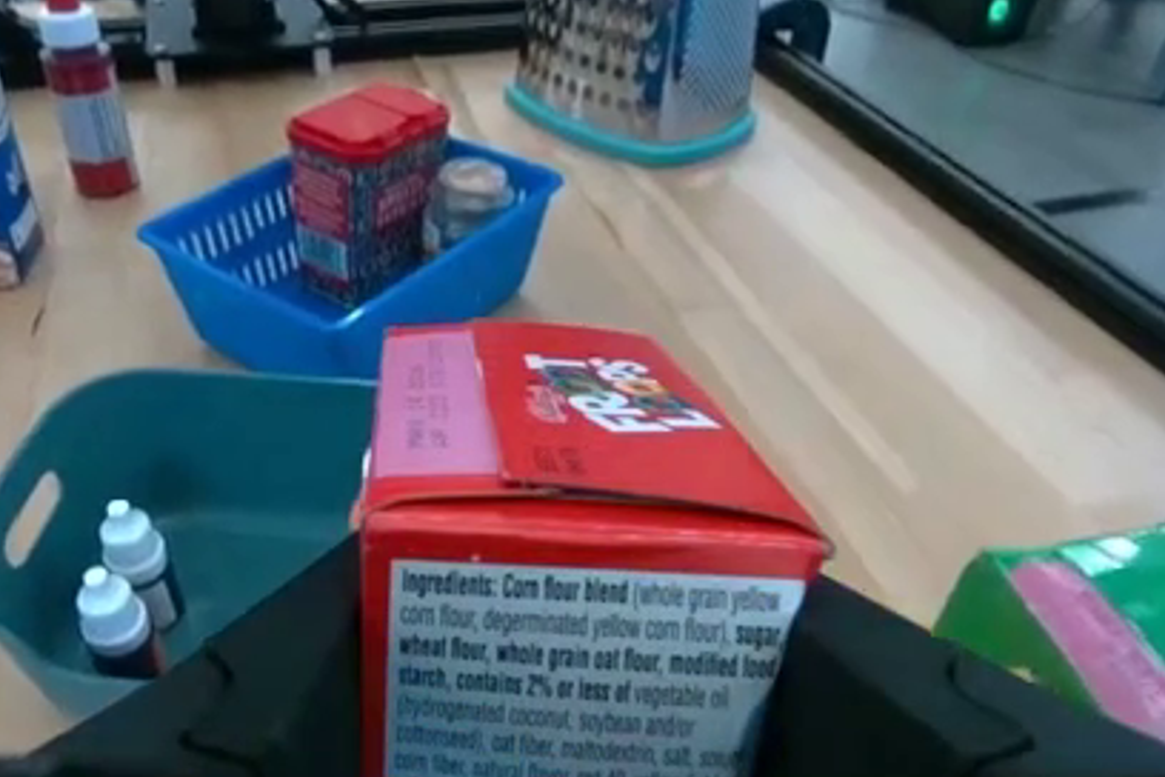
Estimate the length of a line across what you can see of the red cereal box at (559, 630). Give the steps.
Actual size ≈ 3.8 cm
Opposite edges: (361, 626), (786, 635)
Size in the image = √((786 − 361)² + (635 − 626)²) = 425 px
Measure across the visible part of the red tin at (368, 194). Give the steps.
Actual size ≈ 6.1 cm
Opposite edges: (293, 199), (433, 191)
Size in the image = √((433 − 293)² + (199 − 191)²) = 140 px
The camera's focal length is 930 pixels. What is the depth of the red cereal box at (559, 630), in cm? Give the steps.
Distance from the camera = focal length × actual size ÷ size in the image = 930 × 3.8 ÷ 425 = 8.3 cm
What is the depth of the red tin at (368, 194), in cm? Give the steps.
Distance from the camera = focal length × actual size ÷ size in the image = 930 × 6.1 ÷ 140 = 40.5 cm
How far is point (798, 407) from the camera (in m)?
0.387
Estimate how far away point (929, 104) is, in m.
2.822
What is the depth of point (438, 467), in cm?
8.9
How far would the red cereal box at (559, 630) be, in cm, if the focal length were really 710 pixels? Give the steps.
Distance from the camera = focal length × actual size ÷ size in the image = 710 × 3.8 ÷ 425 = 6.3 cm
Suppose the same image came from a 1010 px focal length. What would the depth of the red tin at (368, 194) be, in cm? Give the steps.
Distance from the camera = focal length × actual size ÷ size in the image = 1010 × 6.1 ÷ 140 = 44.0 cm
